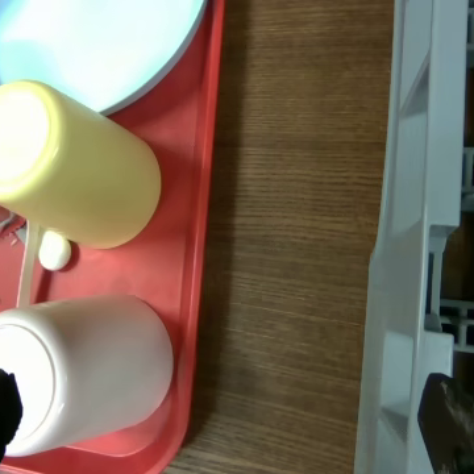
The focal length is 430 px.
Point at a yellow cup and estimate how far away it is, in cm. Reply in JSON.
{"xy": [57, 163], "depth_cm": 17.9}
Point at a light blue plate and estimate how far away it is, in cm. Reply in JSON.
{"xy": [95, 46], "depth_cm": 28.0}
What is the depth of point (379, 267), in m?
0.187
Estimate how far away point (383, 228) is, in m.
0.182
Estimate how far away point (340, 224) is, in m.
0.224
